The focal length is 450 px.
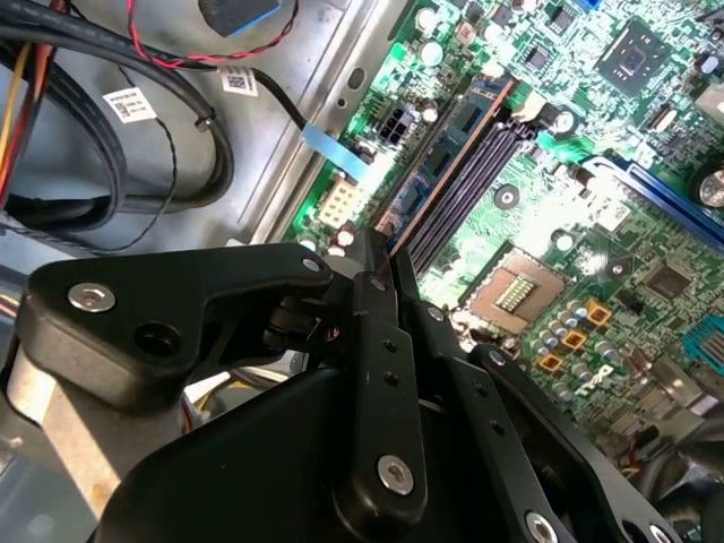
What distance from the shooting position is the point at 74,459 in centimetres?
6.2

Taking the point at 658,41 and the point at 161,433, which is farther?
the point at 658,41

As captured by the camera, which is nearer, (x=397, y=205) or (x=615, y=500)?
(x=615, y=500)

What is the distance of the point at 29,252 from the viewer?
0.164 m

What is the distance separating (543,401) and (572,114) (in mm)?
137

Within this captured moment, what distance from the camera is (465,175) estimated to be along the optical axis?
196 mm

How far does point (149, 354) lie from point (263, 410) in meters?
0.019

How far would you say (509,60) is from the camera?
0.179m

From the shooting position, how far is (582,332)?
0.789 feet

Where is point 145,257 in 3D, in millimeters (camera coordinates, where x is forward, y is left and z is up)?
(82, 40, 2)

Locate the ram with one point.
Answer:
(444, 162)

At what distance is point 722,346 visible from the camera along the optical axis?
0.769 ft

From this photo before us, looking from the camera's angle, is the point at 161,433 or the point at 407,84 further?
the point at 407,84

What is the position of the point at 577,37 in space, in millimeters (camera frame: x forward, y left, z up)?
(176, -86, 93)

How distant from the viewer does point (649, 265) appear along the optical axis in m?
0.229

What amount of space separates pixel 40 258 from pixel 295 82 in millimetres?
123

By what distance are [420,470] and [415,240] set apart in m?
0.152

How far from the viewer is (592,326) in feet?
0.802
